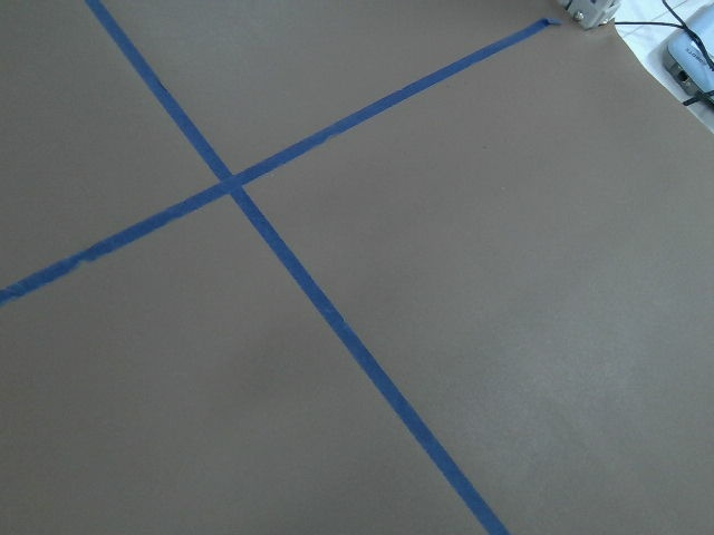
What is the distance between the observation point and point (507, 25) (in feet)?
1.55

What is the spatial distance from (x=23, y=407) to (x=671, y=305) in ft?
1.39

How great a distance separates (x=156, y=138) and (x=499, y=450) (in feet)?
0.98

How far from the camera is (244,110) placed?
37.4 cm

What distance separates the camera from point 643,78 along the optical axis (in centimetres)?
48.1

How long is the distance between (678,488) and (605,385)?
0.244 feet

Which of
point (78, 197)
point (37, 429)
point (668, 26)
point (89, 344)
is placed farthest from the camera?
point (668, 26)

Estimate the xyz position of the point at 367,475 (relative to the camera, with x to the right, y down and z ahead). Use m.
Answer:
(0.005, 0.117, 0.289)

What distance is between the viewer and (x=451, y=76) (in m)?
0.43

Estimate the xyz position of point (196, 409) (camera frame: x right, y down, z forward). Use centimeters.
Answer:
(-8.9, 7.9, 28.4)

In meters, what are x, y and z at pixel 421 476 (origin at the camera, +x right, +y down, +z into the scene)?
(0.036, 0.120, 0.294)

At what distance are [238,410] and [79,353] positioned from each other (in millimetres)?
92

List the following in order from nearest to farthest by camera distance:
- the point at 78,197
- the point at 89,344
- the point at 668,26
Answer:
the point at 89,344 → the point at 78,197 → the point at 668,26

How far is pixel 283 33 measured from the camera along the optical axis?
0.41 m

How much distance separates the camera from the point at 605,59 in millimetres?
481

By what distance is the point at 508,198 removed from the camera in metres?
0.39

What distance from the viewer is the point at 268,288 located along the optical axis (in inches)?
12.67

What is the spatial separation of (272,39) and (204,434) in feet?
0.98

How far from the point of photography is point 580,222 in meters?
0.40

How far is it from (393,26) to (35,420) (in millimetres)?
390

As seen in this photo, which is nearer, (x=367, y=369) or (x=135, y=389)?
(x=135, y=389)

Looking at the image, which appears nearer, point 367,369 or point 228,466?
point 228,466

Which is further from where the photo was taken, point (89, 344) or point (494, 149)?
point (494, 149)
